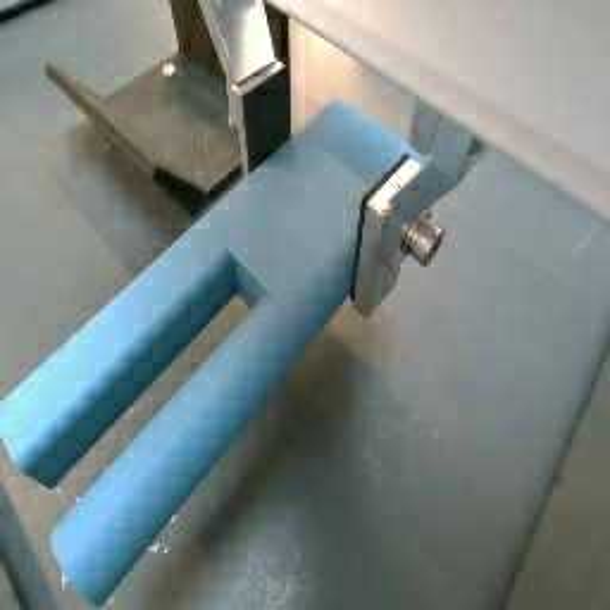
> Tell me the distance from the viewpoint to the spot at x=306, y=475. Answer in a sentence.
From the viewpoint of this photo, the spot at x=306, y=475 is 6.1 inches away.
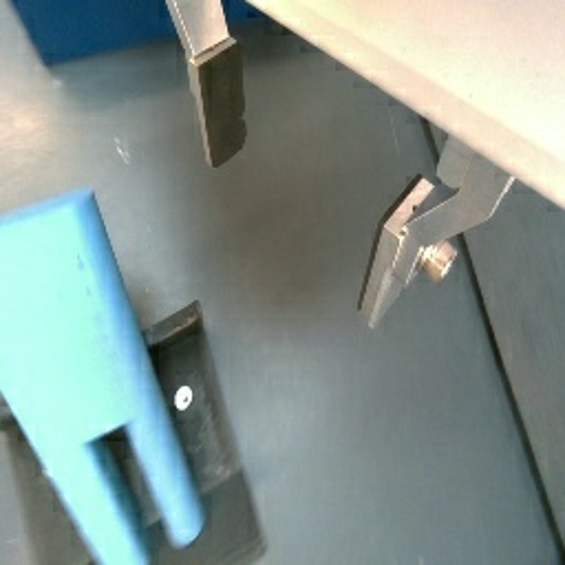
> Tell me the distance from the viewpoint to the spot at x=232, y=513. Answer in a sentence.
From the viewpoint of this photo, the spot at x=232, y=513 is 7.8 inches away.
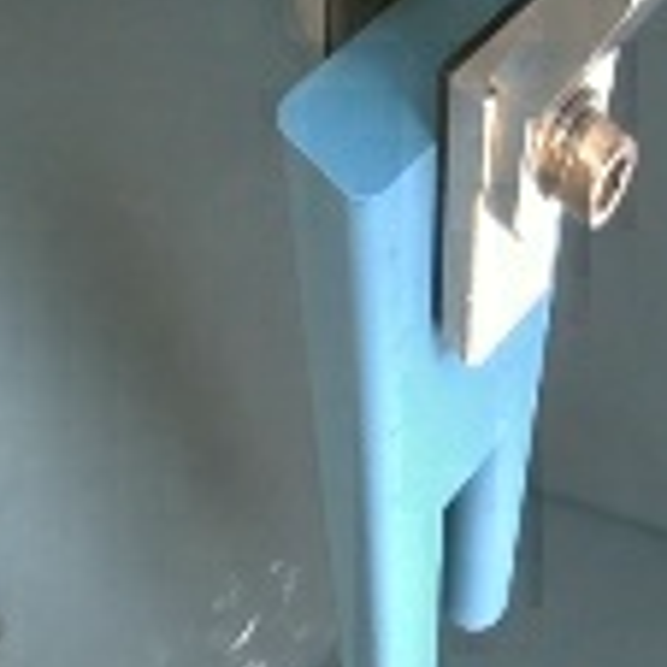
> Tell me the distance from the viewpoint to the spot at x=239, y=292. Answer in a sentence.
From the viewpoint of this photo, the spot at x=239, y=292 is 15.2 inches away.
